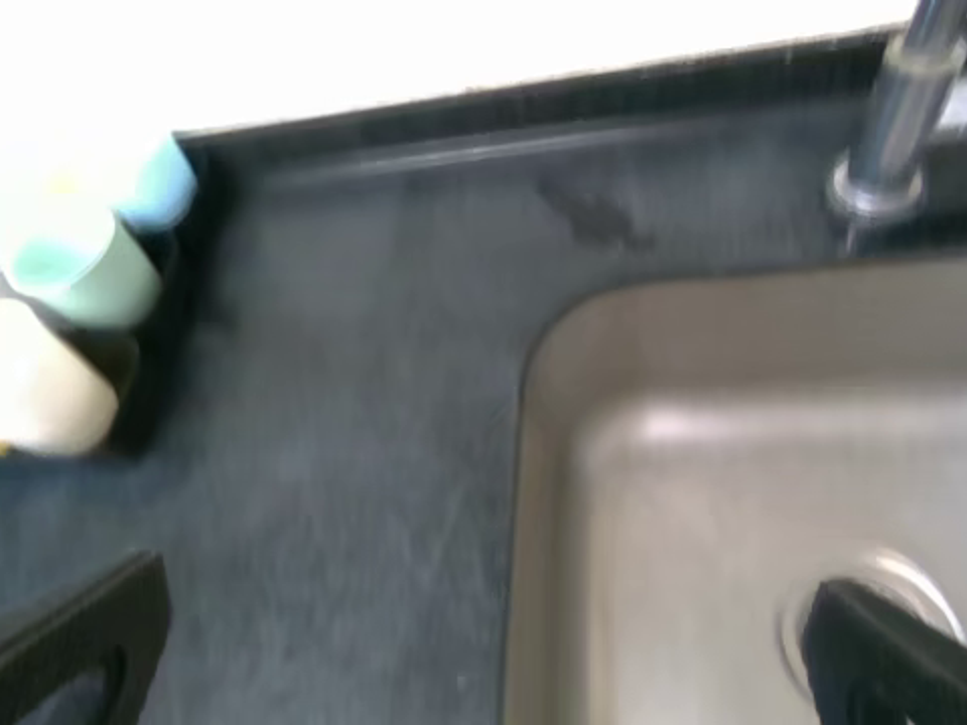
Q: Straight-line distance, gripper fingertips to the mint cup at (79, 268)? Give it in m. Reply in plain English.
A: The mint cup at (79, 268) sits 0.406 m from the gripper's fingertips.
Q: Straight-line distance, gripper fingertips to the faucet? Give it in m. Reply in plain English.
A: The faucet sits 0.361 m from the gripper's fingertips.
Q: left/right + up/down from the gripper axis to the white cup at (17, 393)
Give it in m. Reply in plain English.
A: The sideways and vertical offset from the gripper's axis to the white cup at (17, 393) is 0.263 m left and 0.107 m down.
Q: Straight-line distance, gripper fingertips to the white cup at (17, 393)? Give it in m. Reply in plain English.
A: The white cup at (17, 393) sits 0.370 m from the gripper's fingertips.
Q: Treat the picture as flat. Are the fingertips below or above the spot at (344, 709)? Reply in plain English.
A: The fingertips appear above the spot at (344, 709) in the picture.
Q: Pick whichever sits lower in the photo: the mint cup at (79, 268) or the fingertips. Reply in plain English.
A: In the photo, the fingertips appear lower than the mint cup at (79, 268).
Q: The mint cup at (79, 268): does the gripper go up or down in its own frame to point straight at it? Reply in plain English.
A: For pointing at the mint cup at (79, 268), the required vertical shift in the gripper frame is down.
